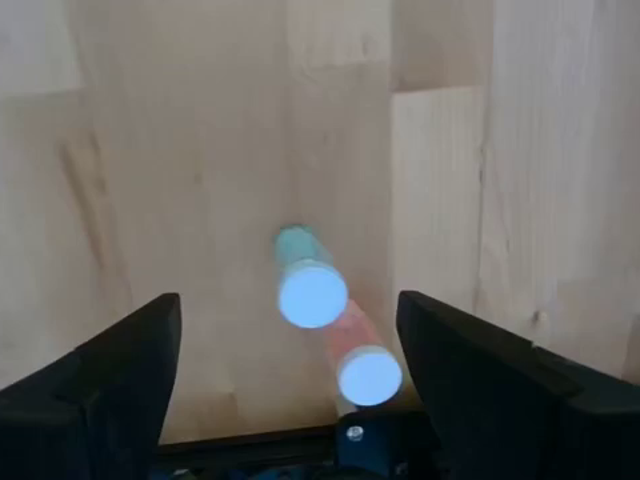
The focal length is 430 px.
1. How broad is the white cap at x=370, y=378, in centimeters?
approximately 2.6 cm
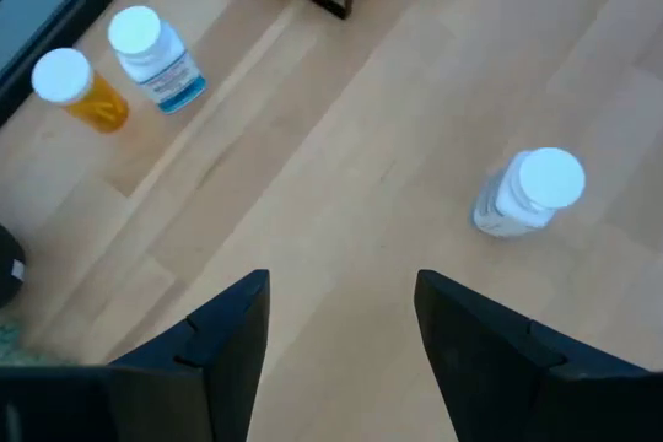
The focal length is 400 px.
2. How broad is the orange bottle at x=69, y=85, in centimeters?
approximately 3.9 cm
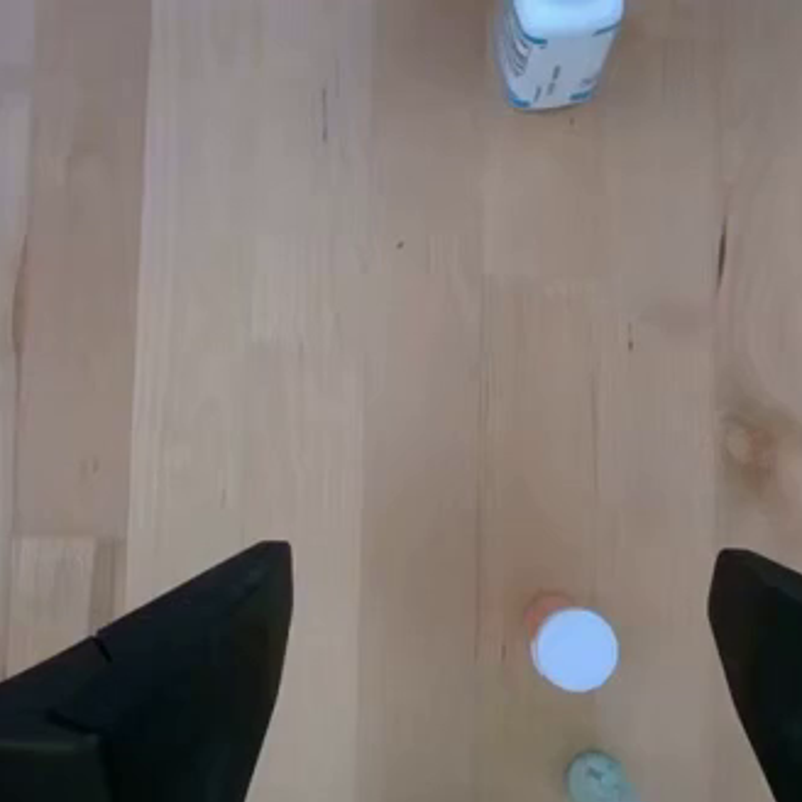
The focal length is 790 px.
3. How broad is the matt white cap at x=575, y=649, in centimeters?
approximately 2.7 cm
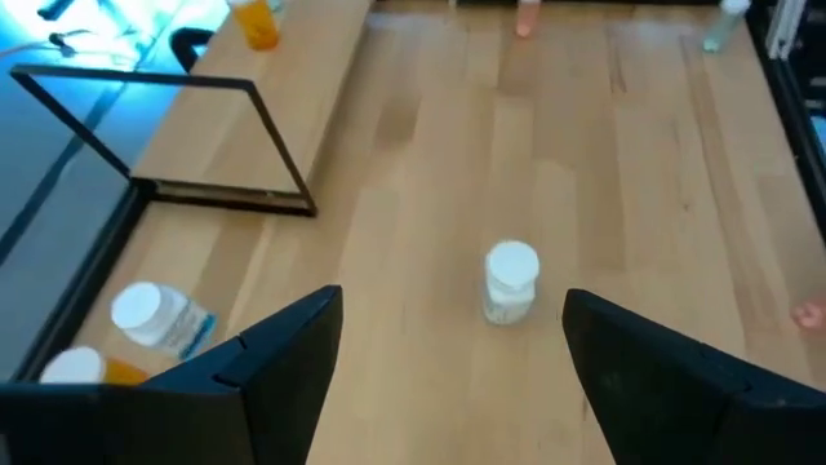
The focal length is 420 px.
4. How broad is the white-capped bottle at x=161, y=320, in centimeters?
approximately 4.9 cm
